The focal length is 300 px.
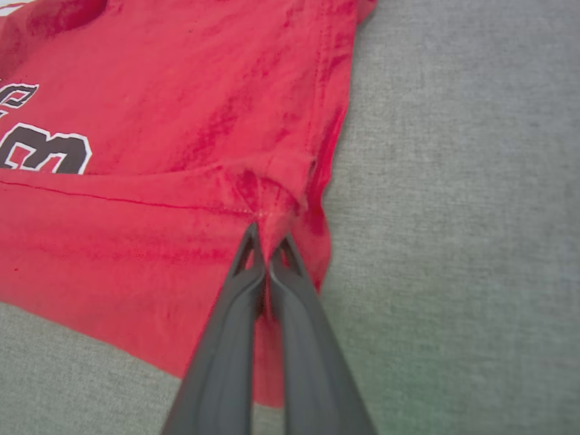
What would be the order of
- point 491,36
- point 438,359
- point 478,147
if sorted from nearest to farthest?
point 438,359 < point 478,147 < point 491,36

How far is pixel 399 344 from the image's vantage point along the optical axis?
0.112 meters

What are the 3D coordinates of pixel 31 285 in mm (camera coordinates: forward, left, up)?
(139, 134, -36)

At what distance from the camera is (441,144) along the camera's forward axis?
0.134 meters

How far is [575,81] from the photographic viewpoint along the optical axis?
13.9 cm

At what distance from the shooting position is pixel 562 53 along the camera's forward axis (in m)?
0.145

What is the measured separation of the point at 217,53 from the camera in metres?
0.169

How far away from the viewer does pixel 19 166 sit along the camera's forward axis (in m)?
0.162

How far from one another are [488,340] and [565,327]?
0.027 m

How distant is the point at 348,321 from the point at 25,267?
0.166 meters

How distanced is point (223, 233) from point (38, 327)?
0.108 metres

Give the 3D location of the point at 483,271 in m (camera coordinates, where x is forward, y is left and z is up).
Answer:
(0.116, -0.072, -0.020)

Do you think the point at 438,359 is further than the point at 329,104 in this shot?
No

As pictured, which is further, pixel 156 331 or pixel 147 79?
pixel 147 79

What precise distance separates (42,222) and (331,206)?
5.83 inches

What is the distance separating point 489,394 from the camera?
10.4cm

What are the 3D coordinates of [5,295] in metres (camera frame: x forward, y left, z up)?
(0.140, 0.153, -0.042)

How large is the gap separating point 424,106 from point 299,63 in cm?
6.4

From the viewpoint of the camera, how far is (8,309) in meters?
0.139

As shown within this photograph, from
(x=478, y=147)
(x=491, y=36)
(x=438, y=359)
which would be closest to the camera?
(x=438, y=359)

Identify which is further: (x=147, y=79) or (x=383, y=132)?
(x=147, y=79)

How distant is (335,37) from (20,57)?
0.240 meters

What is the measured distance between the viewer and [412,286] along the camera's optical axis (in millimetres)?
117
